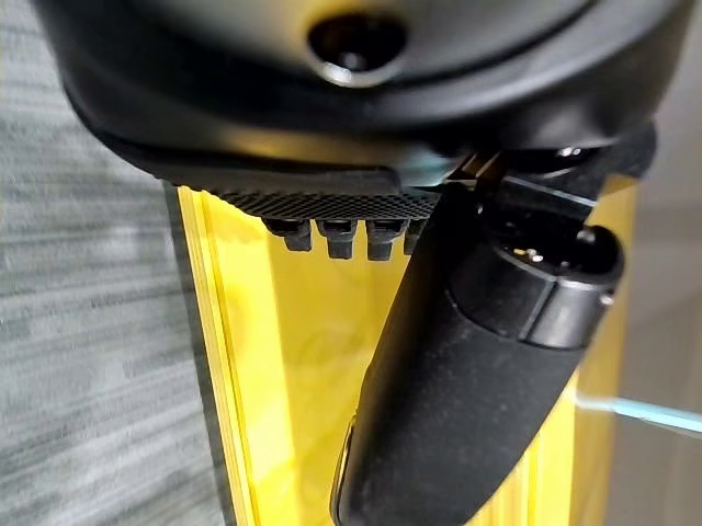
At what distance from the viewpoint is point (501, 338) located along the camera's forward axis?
0.231 ft

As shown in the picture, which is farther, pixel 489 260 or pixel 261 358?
pixel 261 358

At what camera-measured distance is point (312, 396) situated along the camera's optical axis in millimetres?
566

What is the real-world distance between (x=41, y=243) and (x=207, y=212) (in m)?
0.250

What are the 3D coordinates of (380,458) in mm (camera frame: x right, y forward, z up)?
(4, 93, -51)

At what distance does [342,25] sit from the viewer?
0.044 m

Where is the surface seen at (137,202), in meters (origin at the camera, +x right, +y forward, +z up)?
(-0.359, 0.521, 0.118)

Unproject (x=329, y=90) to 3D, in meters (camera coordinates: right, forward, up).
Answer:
(-0.006, 0.051, 0.029)

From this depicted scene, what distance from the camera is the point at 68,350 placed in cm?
47.8

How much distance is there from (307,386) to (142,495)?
1.089ft

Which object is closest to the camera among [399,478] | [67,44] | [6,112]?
[67,44]

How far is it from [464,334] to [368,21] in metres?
0.058

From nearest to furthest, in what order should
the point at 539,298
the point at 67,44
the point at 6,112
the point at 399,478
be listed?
the point at 67,44 < the point at 539,298 < the point at 399,478 < the point at 6,112

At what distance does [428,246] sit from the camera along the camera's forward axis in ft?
0.258

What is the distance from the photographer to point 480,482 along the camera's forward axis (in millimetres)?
87

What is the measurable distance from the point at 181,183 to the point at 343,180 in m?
0.034

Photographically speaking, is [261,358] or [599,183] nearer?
[599,183]

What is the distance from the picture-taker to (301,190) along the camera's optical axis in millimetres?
74

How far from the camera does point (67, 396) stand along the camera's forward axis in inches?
18.89

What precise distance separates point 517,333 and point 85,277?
608mm

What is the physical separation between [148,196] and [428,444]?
1.971 ft

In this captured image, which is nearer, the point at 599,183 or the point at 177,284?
the point at 599,183

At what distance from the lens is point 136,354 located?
0.538m
